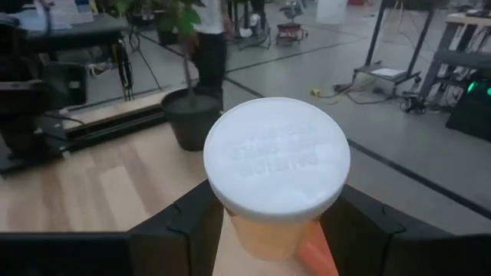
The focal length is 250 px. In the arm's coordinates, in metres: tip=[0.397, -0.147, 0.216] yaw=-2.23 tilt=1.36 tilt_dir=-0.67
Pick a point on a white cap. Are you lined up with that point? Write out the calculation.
White cap: pixel (277, 148)
Where the gripper would land if lowered straight down: (270, 181)
Offset right in the picture: about -0.002 m
Offset up in the picture: about -0.019 m, ignoring height (the point only appears above the landing spot because of the viewpoint)
Picture right, in the arm's axes = (cos(yaw), sin(yaw)) = (cos(-2.23), sin(-2.23)) = (-0.612, -0.790)
Picture up, in the arm's axes = (-sin(yaw), cos(yaw)) = (0.790, -0.612)
Move = offset right * picture right + offset up * picture up = -0.002 * (-0.612, -0.790) + (-0.019) * (0.790, -0.612) = (-0.014, 0.013) m
Target = tip + move = (0.397, -0.147) + (-0.014, 0.013) = (0.383, -0.134) m
Distance to move = sqrt((-0.014)^2 + 0.013^2) = 0.019 m
Lined up (within 0.02 m)? 0.019 < 0.02, so yes
